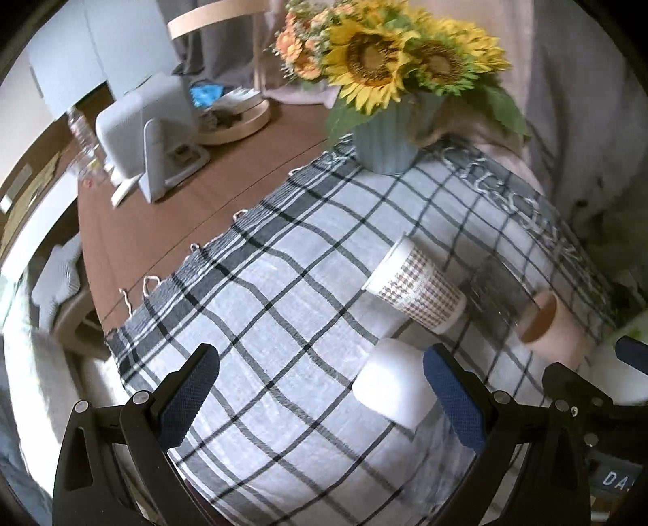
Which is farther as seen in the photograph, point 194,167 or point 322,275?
point 194,167

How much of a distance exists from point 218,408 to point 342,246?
229 mm

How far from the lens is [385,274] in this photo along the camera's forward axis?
0.215 meters

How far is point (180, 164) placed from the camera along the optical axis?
37.9 centimetres

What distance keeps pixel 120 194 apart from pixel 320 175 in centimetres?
39.7

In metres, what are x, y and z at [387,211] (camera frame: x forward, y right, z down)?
(0.320, 0.089, -0.086)

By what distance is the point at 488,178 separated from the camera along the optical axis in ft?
1.079

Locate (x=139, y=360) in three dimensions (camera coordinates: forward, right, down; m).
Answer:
(0.230, -0.220, 0.104)

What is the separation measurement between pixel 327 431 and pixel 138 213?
443 mm

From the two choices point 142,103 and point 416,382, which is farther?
point 142,103

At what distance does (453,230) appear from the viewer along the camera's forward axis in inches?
12.06

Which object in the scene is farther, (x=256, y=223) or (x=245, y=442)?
(x=256, y=223)

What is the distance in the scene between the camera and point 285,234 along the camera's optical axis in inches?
11.90

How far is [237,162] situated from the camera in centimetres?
38.5

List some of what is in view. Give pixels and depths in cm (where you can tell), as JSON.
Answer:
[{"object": "black-and-white checked cloth", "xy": [284, 291], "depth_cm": 27.0}, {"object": "plain white cup", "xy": [395, 382], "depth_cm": 17.2}, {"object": "brown houndstooth paper cup", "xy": [417, 289], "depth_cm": 21.1}, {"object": "pink cup", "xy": [547, 324]}]

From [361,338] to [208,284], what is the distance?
0.607 feet

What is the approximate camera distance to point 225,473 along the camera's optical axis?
0.590ft

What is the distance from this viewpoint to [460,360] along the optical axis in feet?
0.754
